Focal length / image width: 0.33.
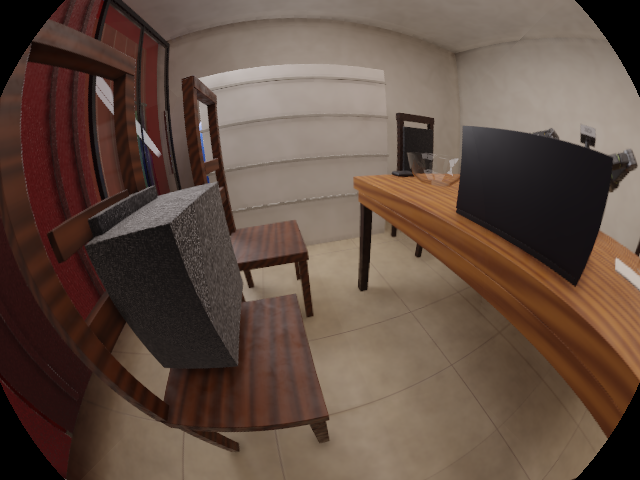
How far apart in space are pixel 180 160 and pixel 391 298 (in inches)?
118.89

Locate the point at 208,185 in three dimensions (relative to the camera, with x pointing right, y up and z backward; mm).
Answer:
(-318, 155, -531)

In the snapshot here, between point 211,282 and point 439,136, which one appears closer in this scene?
point 211,282

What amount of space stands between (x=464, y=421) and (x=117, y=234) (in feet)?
4.27

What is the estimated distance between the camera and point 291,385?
43.3 cm

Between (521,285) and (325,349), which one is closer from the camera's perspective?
(521,285)

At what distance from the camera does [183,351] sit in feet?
1.23

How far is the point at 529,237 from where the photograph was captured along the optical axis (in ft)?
1.05

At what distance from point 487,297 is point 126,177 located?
1007 millimetres

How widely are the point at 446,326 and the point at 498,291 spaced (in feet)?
2.83

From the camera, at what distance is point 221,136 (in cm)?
145.5

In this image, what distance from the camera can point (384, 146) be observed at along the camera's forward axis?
5.950 feet

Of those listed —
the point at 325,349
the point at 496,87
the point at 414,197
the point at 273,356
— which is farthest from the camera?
the point at 496,87

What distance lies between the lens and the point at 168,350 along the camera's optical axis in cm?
36.4

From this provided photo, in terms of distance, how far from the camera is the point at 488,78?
197.7 cm

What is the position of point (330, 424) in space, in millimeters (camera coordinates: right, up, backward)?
(44, -772, -645)

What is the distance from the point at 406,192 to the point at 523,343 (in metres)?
1.22

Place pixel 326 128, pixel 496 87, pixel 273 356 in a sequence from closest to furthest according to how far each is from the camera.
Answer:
pixel 273 356 → pixel 326 128 → pixel 496 87

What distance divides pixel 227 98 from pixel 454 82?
3.99 meters

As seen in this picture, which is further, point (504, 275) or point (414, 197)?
point (414, 197)

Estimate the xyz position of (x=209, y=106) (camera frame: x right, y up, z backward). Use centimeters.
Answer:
(-64.0, 77.3, -93.5)

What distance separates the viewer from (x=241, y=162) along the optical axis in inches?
62.76

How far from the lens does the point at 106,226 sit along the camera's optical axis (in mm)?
272
